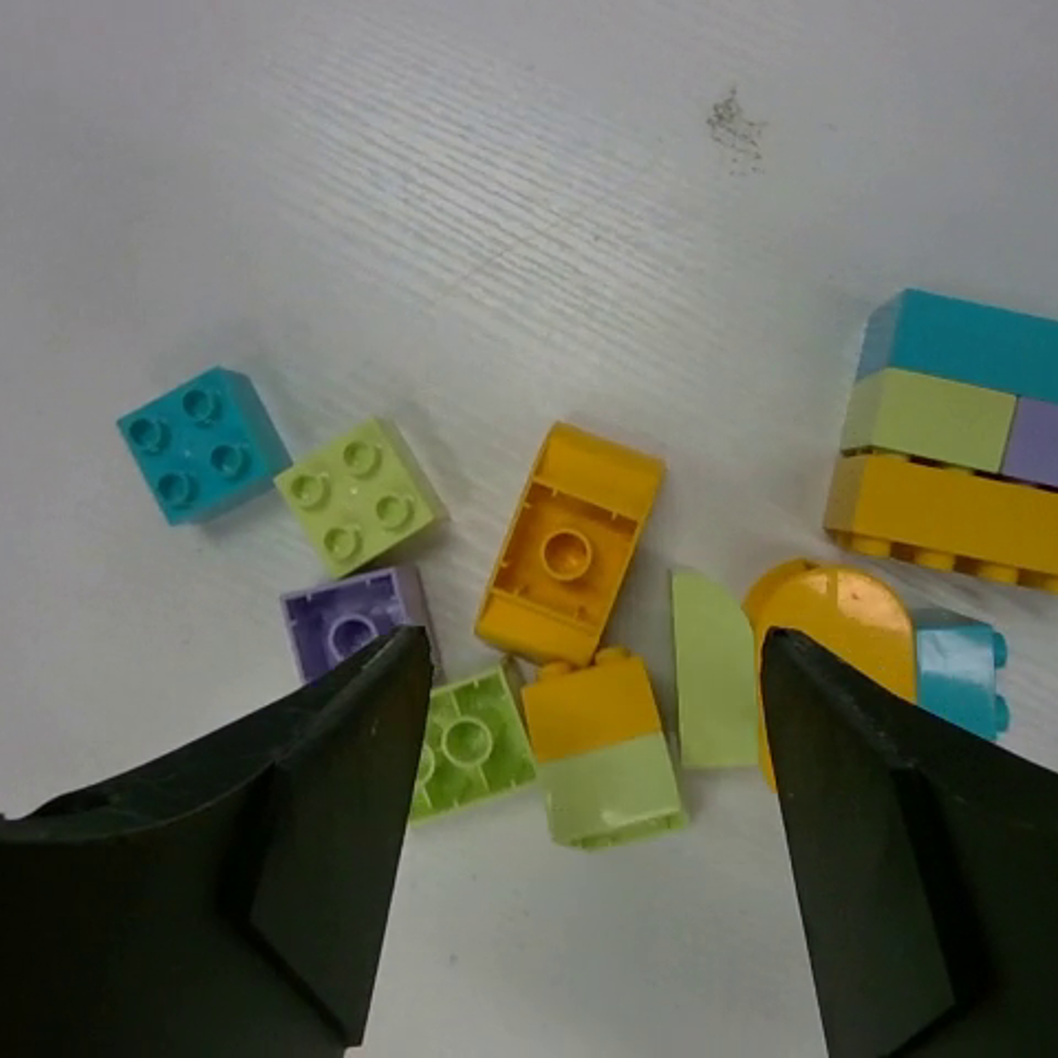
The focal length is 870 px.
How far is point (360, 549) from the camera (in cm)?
22.4
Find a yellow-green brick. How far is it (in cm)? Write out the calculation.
Position in the image: (904, 413)
Opposite edges: (923, 457), (934, 378)
Size in pixels = sqrt((934 - 923)**2 + (457 - 378)**2) = 80 px
Physical size ~ 1.9 cm
Distance = focal length * physical size / size in pixels = 870 * 1.9 / 80 = 20.7 cm
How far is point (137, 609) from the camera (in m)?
0.245
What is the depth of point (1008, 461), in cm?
20.4
